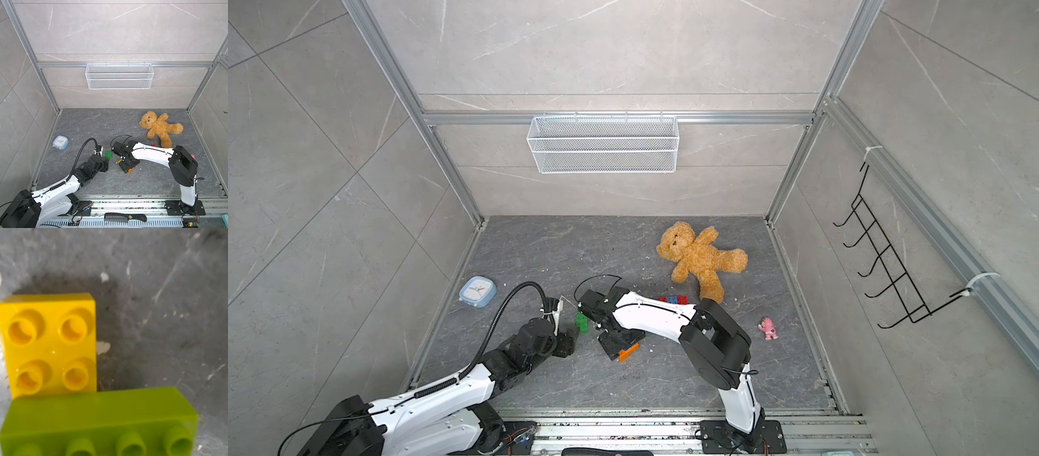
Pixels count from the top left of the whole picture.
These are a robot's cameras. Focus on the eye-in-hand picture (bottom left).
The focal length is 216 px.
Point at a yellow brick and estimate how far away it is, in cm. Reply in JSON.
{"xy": [49, 343], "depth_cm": 7.4}
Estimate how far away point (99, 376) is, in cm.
10.3
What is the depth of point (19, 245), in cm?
7.9
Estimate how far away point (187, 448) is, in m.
0.077
